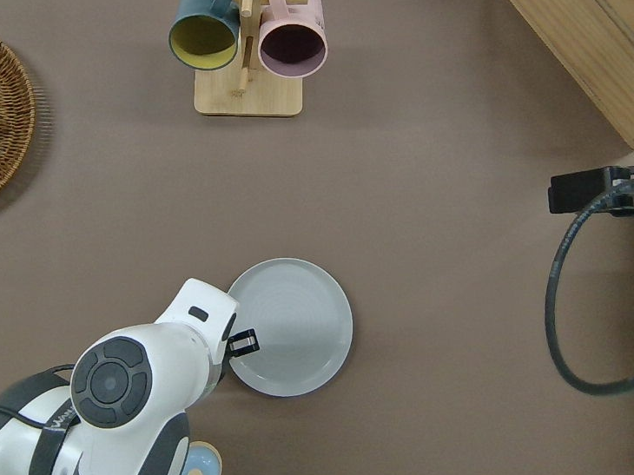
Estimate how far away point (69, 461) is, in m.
0.51
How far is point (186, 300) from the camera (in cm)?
64.2
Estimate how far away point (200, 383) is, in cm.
58.7
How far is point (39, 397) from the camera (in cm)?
54.9
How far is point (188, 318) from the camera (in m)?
0.63
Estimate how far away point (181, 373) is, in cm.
52.9
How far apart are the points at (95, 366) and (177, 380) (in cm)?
7.2
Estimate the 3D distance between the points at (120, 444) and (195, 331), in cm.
15.0
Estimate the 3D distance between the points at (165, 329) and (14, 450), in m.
0.16
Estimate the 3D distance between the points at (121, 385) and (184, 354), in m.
0.07
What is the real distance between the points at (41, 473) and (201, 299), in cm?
21.4
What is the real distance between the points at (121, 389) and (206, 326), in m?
0.15
